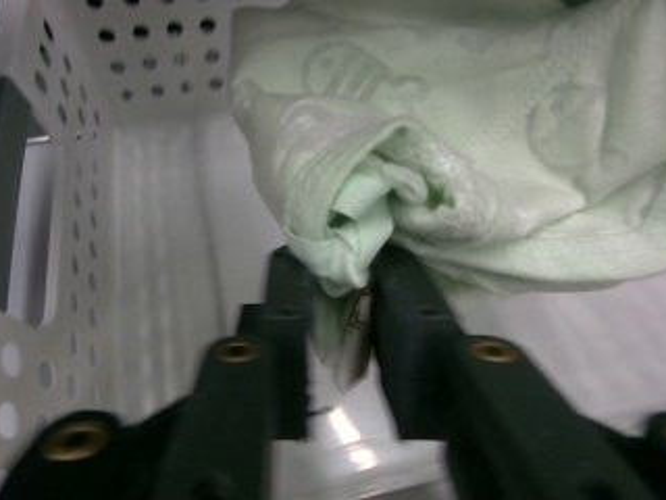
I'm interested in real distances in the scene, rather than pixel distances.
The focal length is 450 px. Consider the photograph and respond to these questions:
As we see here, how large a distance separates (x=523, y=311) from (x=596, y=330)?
0.031m

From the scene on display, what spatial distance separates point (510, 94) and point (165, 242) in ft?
0.517

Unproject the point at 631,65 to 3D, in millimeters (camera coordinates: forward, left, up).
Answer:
(90, -57, 35)

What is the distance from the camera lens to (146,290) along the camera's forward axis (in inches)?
7.44

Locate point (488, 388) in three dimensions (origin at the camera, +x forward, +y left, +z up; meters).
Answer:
(0.063, -0.021, -0.019)

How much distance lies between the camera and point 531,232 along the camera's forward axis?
3.74 inches

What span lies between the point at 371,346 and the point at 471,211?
0.035m

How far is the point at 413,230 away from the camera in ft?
0.295

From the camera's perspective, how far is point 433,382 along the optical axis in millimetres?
77

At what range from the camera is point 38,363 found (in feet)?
0.391

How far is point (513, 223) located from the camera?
8.9 centimetres

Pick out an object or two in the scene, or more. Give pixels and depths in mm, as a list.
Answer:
- pale green cloth (485, 134): 97 mm

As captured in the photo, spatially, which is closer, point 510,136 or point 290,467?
point 510,136

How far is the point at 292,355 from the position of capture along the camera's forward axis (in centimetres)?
7.5

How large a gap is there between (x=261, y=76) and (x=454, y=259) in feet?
0.200

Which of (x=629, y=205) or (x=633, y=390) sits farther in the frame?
(x=633, y=390)

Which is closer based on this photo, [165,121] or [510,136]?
[510,136]

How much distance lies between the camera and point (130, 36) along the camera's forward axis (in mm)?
195
